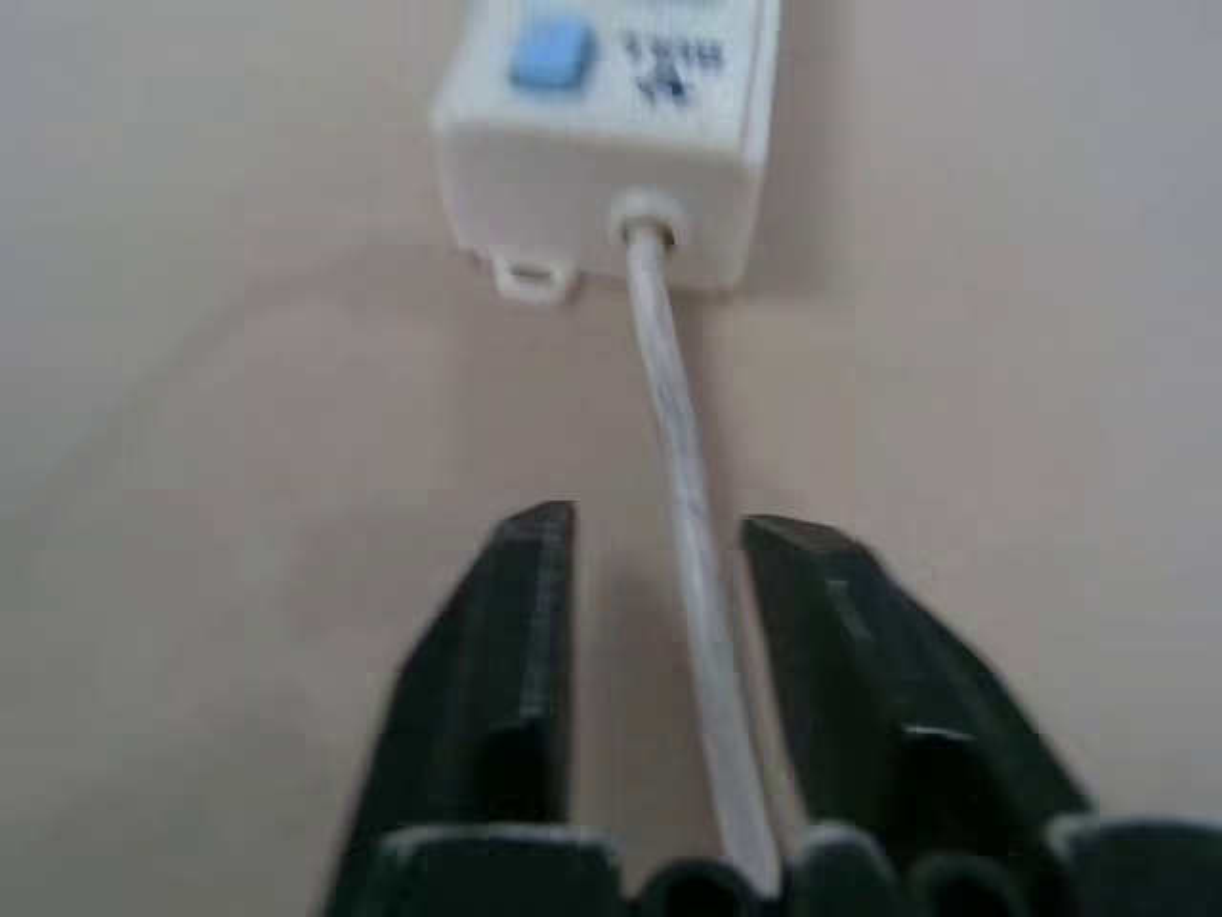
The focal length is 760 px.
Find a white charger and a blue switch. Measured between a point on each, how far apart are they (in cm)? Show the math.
White charger: at (592, 115), depth: about 12.4 cm
Blue switch: at (554, 52), depth: about 12.6 cm
Gap across the image: about 1.4 cm
Depth gap = 12.6 - 12.4 = 0.2 cm
Total distance = sqrt(gap across the image^2 + depth gap^2) = sqrt(1.4^2 + 0.2^2) = 1.4 cm
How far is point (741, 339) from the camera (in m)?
0.161
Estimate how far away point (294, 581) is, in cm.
13.0
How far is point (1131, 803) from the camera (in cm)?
12.3
